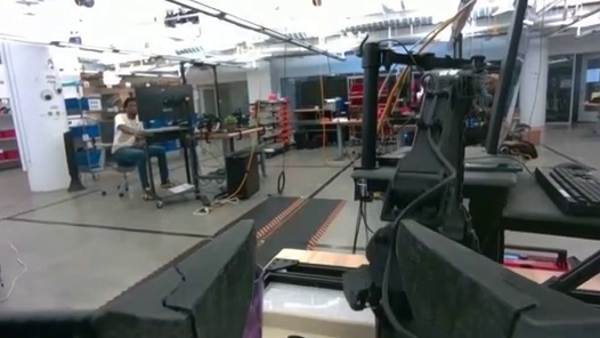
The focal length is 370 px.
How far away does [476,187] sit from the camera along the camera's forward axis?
995 millimetres

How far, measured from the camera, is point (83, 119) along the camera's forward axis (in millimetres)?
5501

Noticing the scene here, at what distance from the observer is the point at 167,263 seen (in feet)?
9.499

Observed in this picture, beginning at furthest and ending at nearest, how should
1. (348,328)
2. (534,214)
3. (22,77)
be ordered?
(22,77)
(534,214)
(348,328)

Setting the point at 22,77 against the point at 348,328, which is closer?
the point at 348,328

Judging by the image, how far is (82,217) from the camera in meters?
4.104

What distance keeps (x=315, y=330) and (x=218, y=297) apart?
647 millimetres

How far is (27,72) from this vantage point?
4.991 m

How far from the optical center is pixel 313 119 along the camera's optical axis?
19.359 ft

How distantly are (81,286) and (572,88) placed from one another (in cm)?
618.0

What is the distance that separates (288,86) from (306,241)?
3327 millimetres

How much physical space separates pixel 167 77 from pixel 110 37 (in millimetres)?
980

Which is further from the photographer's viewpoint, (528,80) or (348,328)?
(528,80)

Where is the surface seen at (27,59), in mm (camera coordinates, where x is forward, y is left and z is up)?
(4984, 3752, 1502)

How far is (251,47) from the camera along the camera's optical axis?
18.966ft

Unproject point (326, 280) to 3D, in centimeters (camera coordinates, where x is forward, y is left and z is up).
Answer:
(79.0, -5.7, -23.8)

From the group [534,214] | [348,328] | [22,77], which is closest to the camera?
[348,328]

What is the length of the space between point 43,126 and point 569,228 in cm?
608.5

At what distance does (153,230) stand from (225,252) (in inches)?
152.12

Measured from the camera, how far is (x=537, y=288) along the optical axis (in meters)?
0.066

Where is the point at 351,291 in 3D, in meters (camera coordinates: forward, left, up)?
(0.502, -0.070, -0.167)

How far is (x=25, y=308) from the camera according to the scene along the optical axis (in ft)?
7.638

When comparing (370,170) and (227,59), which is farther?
(227,59)
